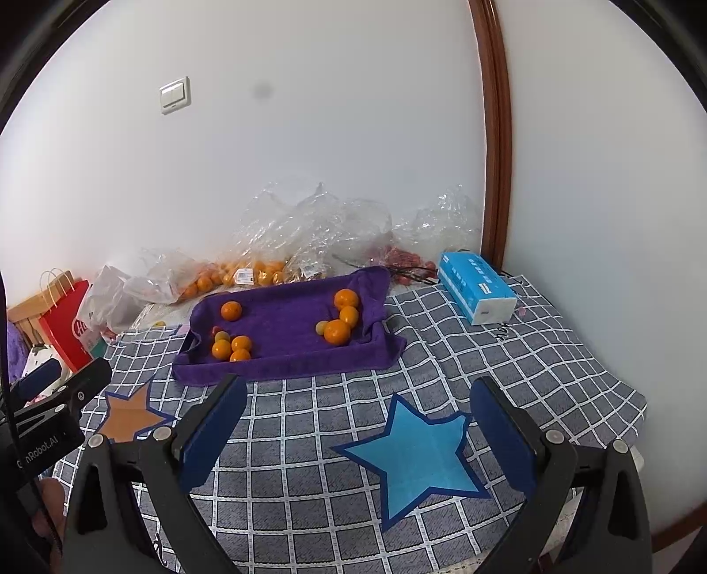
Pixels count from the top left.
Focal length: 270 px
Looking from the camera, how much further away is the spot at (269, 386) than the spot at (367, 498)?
Roughly 5 inches.
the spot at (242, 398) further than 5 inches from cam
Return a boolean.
False
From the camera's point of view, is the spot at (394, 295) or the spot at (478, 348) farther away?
The spot at (394, 295).
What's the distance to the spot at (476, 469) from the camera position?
Roughly 9 inches.
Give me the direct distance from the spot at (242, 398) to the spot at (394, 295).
Roughly 18 inches.
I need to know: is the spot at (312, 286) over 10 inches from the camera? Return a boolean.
True
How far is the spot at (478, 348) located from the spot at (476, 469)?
Roughly 7 inches.
